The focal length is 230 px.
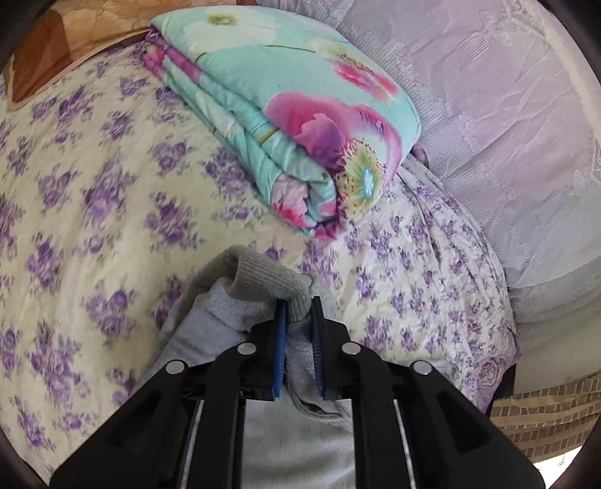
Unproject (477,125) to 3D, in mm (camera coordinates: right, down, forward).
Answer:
(424, -288, 359)

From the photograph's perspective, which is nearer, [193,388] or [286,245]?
[193,388]

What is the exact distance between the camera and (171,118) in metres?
0.22

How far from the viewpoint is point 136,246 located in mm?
172

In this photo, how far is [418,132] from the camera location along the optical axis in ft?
1.42

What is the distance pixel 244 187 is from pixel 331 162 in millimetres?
105

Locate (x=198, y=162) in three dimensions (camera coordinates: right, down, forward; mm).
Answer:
(-110, -95, 230)

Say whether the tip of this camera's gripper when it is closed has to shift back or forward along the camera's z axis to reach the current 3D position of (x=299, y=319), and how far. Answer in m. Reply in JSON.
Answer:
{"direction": "back", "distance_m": 0.020}

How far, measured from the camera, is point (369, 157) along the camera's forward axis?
24.2 cm

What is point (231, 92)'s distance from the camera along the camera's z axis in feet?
0.69

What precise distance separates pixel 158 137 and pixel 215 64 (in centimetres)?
11.0

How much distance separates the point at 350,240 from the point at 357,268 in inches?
1.66

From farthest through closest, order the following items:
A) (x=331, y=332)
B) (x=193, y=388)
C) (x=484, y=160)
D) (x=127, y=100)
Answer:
(x=484, y=160) → (x=127, y=100) → (x=331, y=332) → (x=193, y=388)

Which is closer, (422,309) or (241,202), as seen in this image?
(241,202)

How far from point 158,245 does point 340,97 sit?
273 mm

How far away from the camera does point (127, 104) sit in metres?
0.19

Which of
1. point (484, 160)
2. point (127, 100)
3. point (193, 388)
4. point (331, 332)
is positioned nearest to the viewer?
point (193, 388)

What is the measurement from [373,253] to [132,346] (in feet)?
1.17

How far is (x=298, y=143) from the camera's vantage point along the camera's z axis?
220mm

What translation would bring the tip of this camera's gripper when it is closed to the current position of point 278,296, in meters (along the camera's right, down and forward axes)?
(-0.009, -0.011, -0.019)

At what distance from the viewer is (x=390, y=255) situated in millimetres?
406

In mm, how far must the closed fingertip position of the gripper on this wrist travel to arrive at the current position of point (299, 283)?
27

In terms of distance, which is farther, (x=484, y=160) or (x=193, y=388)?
(x=484, y=160)

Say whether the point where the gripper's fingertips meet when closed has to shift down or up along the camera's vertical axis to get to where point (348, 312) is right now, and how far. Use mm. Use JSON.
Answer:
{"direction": "down", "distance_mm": 53}

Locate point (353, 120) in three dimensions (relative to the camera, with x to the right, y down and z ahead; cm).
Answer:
(6.7, -15.2, 24.1)

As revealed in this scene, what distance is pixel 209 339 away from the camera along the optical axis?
0.14m

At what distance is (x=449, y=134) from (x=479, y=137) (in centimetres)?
8.1
